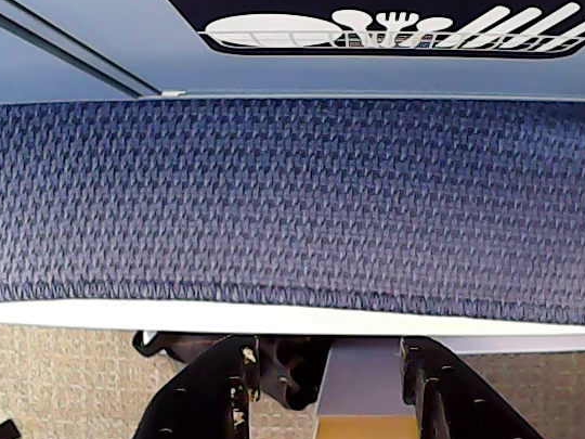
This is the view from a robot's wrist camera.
Q: What depth does the camera see the spot at pixel (433, 275) at (cm)? Number only.
A: 27.4
Q: So how far away from us is the spot at pixel (452, 126) in this picture (cm)? Number only.
A: 27.3
Q: What's the range from the camera to the spot at pixel (334, 261) (cm)? Number only.
A: 27.5
Q: The spot at pixel (313, 184) — depth (cm)? Number only.
A: 27.4
